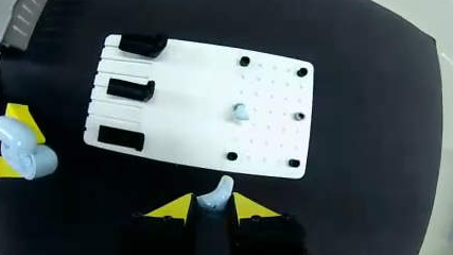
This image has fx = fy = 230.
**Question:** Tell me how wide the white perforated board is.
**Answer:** 15.7 centimetres

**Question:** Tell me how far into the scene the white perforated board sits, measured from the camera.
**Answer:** 27.3 centimetres

